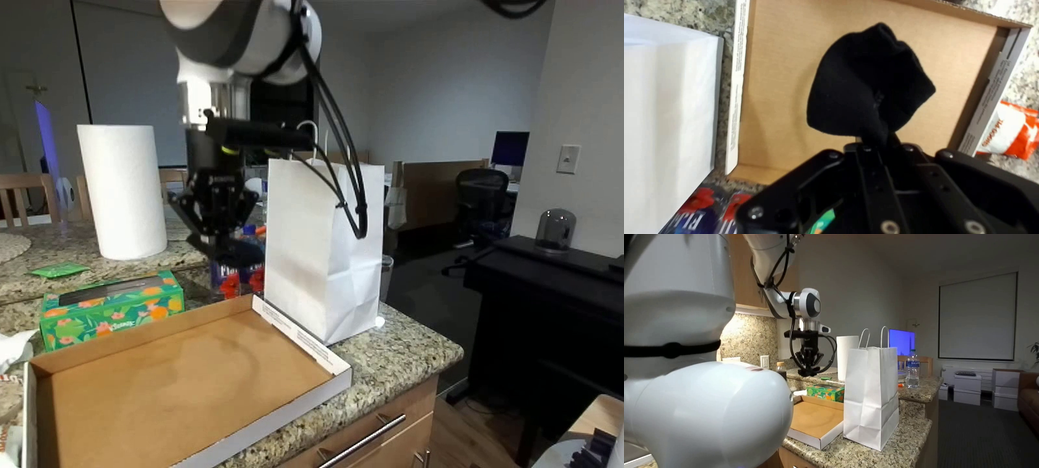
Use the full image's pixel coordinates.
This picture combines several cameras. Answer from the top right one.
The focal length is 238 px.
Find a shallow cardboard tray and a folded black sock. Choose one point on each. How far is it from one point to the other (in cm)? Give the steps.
Shallow cardboard tray: at (776, 106), depth: about 38.3 cm
Folded black sock: at (844, 97), depth: about 13.5 cm
Difference in the image plane: about 9.8 cm
Depth difference = 38.3 - 13.5 = 24.8 cm
Straight-line distance = sqrt(difference in the image plane^2 + depth difference^2) = sqrt(9.8^2 + 24.8^2) = 26.7 cm
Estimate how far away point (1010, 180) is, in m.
0.102
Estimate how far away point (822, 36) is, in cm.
34.8
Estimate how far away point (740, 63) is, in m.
0.338
